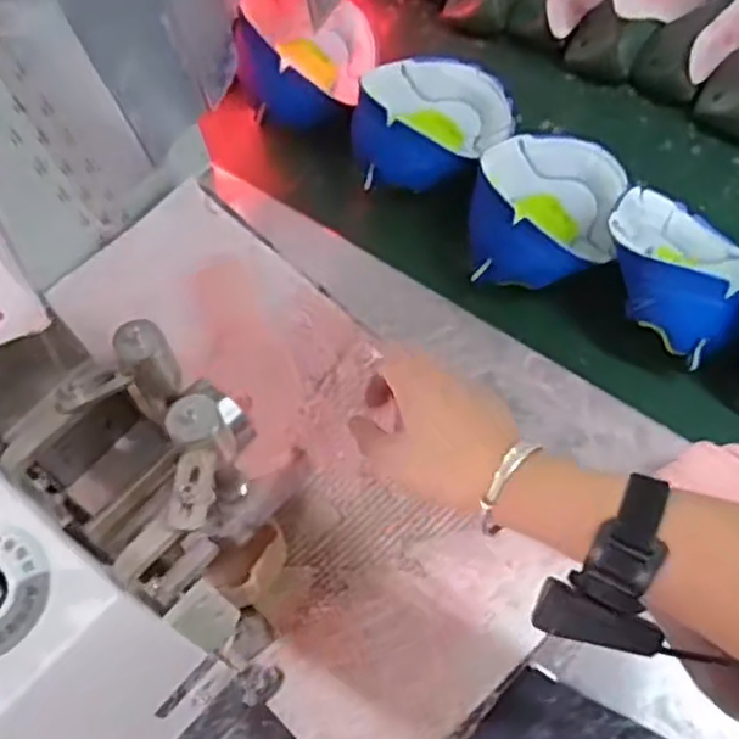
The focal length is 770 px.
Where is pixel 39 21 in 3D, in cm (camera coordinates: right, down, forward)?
(-24.8, -25.0, 66.8)

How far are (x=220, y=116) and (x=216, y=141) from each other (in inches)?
1.12

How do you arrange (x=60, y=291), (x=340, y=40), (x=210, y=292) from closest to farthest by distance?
(x=210, y=292) < (x=60, y=291) < (x=340, y=40)

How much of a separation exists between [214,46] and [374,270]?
25.7cm

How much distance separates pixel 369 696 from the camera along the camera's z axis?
22.14 inches

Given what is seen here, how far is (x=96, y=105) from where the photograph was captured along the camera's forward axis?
0.74m

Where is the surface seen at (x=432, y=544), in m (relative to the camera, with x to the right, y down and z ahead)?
(0.054, 0.151, 0.626)

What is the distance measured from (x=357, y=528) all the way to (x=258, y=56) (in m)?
0.53

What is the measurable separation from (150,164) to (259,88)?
0.17 meters

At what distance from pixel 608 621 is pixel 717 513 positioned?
83mm

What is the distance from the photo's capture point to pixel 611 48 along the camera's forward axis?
90.7 centimetres

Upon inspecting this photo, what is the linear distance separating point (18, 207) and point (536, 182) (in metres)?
0.48

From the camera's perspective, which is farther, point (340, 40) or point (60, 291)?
point (340, 40)

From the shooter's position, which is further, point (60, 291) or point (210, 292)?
point (60, 291)

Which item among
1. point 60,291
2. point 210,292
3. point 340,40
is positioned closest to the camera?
point 210,292

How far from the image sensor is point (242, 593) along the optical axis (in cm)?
56.9

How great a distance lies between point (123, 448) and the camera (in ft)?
1.99

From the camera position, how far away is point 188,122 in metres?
0.83

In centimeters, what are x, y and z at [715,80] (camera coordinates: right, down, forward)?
(36.9, -28.9, 88.5)

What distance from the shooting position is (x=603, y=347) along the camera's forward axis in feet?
2.45

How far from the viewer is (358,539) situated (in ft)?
2.09

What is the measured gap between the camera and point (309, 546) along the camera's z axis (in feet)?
2.09
